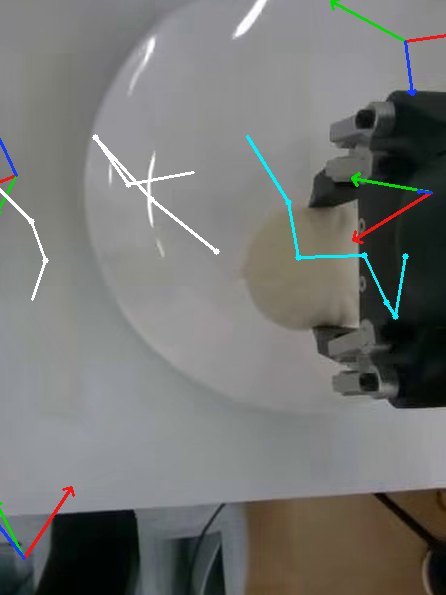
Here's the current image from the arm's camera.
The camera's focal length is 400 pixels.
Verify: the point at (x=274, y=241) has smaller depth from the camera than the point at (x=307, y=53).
yes

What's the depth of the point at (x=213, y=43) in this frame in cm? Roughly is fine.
28

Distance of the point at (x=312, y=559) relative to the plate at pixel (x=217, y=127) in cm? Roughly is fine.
111

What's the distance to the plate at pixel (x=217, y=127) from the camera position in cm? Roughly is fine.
29

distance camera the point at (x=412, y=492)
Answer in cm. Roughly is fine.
102

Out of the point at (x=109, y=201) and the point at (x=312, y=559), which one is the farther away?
point at (x=312, y=559)

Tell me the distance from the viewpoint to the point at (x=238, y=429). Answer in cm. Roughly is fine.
31

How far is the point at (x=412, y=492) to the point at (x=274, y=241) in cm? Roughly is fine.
105

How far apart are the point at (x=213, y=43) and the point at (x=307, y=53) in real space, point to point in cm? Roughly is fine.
7

